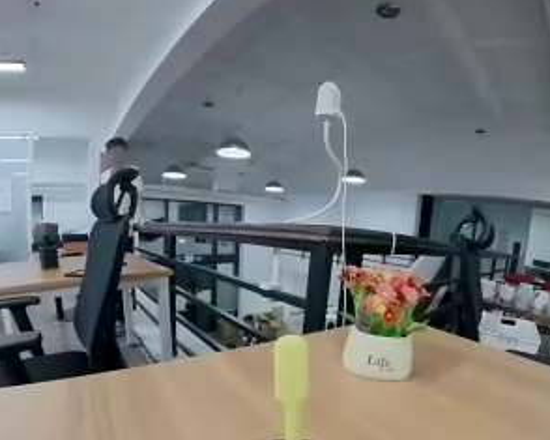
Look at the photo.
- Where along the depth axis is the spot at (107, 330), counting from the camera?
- Depth: 30.0 in.
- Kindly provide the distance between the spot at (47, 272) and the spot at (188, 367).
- The distance is about 49.4 in.
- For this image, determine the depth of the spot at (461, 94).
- Roughly 153.4 in.
